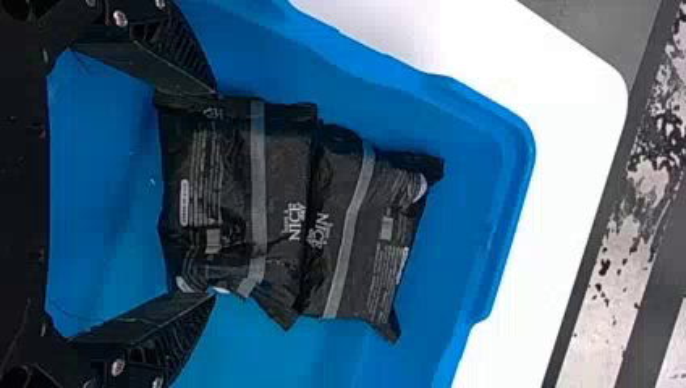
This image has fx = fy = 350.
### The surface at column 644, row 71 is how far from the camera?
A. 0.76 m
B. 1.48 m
B.

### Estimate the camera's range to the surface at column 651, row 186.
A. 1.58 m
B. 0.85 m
A.

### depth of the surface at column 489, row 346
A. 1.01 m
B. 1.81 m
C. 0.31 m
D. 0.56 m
C.

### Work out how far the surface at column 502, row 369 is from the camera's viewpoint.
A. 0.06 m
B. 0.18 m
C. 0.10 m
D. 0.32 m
D.

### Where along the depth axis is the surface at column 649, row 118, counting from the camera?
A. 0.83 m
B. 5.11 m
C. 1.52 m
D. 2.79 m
C.

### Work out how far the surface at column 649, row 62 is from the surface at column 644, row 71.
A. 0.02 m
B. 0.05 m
B.

